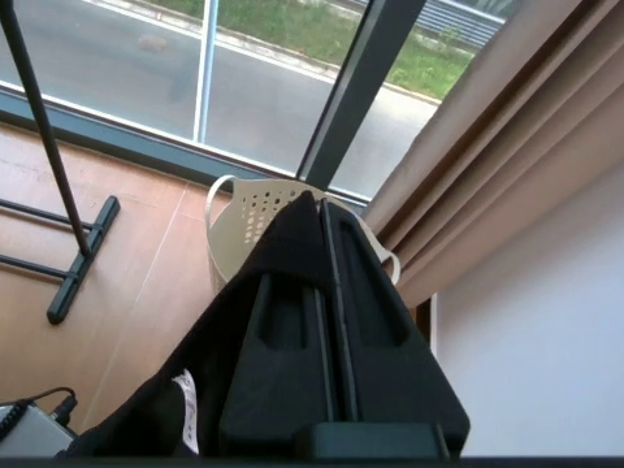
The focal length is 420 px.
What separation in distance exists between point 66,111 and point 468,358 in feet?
4.74

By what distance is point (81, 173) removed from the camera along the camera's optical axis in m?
1.30

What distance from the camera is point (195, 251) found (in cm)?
124.2

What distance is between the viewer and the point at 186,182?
54.23 inches

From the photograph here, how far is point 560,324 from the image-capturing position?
31.18 inches

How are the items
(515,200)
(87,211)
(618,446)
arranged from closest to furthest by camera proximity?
(618,446), (515,200), (87,211)

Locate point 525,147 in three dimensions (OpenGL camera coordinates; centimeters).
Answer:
(38.6, 15.6, -78.3)

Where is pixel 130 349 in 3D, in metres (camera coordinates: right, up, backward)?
(-0.461, -0.293, -1.043)

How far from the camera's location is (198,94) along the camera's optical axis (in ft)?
4.20

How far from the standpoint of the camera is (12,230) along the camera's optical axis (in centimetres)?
113.8

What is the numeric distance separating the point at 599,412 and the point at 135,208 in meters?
1.20

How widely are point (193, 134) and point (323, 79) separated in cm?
50.7

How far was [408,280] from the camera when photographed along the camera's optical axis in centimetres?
117.0

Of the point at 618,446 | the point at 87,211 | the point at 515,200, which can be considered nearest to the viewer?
the point at 618,446

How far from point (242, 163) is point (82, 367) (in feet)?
2.64

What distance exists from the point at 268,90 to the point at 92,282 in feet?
2.42

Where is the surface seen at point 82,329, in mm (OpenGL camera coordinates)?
(-585, -244, -1038)

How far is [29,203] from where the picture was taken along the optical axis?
1.20m

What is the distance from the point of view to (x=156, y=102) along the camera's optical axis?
1.33 meters

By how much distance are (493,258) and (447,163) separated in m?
0.33

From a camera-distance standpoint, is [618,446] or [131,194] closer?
[618,446]
